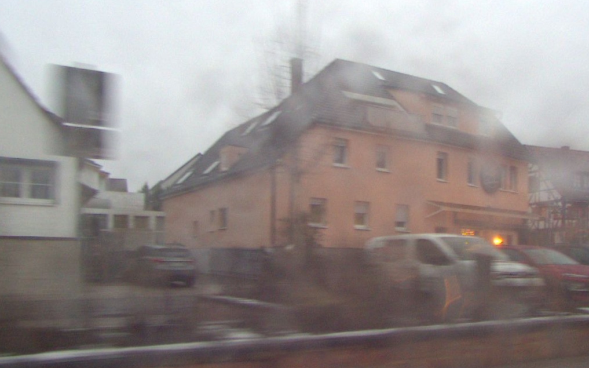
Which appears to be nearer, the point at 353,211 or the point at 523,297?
the point at 523,297

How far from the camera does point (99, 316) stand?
5123 mm

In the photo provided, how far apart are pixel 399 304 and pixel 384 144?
20.3m

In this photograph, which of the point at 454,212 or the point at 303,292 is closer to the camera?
the point at 303,292

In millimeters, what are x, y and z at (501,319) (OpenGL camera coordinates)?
(2540, -1580, -6752)

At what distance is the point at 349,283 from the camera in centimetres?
654

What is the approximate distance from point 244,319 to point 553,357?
12.7 ft

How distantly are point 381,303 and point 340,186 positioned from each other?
1885 centimetres

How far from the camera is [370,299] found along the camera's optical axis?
6658 mm

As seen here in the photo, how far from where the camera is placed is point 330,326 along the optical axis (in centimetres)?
582

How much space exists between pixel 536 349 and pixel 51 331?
5.41 m

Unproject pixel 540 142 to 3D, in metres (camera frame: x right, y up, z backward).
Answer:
(22.32, 3.55, -51.42)

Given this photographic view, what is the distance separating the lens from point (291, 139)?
11537mm

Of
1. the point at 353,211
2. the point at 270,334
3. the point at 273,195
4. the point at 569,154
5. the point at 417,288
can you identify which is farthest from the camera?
the point at 569,154

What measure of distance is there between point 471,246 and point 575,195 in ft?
145

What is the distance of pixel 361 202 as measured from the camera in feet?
86.0

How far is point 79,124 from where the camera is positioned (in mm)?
6469

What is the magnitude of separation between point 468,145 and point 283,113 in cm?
2034

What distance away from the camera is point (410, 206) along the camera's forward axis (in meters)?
27.3

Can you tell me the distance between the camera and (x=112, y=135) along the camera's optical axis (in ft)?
21.5

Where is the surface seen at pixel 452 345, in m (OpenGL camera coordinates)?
(1.75, -1.72, -6.12)

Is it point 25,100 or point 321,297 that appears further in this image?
point 25,100

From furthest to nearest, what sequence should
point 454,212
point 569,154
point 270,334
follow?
1. point 569,154
2. point 454,212
3. point 270,334
